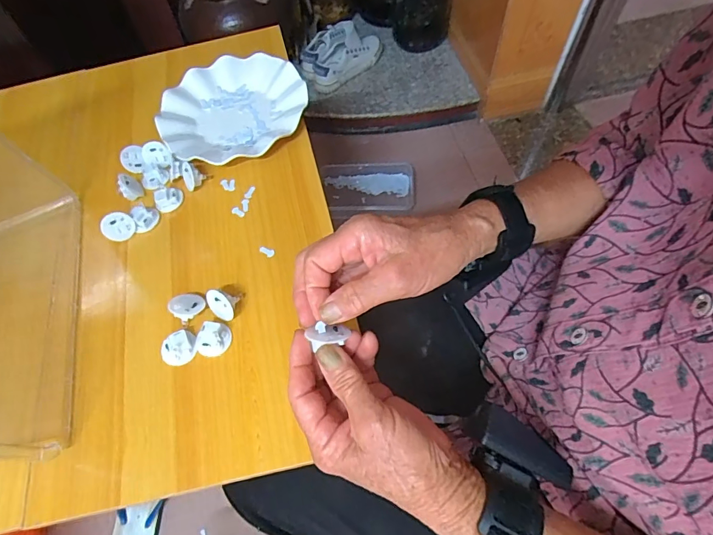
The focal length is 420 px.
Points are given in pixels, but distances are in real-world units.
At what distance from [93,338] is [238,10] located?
981 mm

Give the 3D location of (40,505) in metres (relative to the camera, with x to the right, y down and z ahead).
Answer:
(-0.254, 0.191, 0.323)

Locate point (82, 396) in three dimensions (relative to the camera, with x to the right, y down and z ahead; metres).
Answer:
(-0.249, 0.116, 0.366)

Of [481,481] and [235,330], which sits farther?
[235,330]

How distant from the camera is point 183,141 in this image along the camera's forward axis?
1.646 feet

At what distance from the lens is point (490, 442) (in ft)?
0.966

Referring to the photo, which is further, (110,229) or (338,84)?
(338,84)

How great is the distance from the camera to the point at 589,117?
47.09 inches

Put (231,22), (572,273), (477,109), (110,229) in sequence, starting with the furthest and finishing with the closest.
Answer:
(477,109) → (231,22) → (110,229) → (572,273)

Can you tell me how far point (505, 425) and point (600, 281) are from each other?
122mm

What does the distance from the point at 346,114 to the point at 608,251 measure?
986 millimetres

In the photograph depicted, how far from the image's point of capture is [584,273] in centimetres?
33.3

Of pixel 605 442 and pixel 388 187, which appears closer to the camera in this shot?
pixel 605 442

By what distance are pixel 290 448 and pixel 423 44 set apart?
1263mm

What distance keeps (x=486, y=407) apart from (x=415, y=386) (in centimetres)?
13.2

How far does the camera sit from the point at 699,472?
228 millimetres

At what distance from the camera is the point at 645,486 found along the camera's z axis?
0.267 metres

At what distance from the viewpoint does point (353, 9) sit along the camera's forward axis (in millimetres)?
1347

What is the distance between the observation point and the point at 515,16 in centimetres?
95.3

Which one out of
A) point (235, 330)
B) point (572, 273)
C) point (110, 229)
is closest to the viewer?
point (572, 273)

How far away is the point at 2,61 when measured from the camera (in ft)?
2.251

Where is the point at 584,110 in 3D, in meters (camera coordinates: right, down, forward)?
(0.617, -0.427, 1.210)

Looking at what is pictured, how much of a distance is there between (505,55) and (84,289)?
102.6cm
